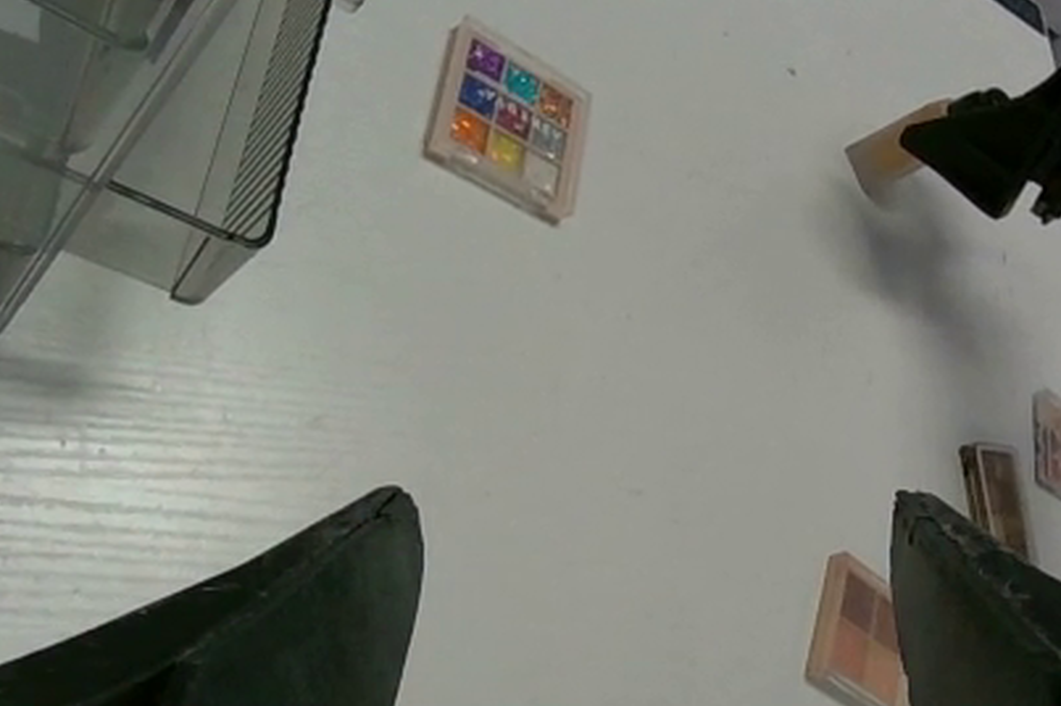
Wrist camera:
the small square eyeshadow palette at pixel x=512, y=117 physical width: 72 mm
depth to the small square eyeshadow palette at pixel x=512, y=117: 463 mm
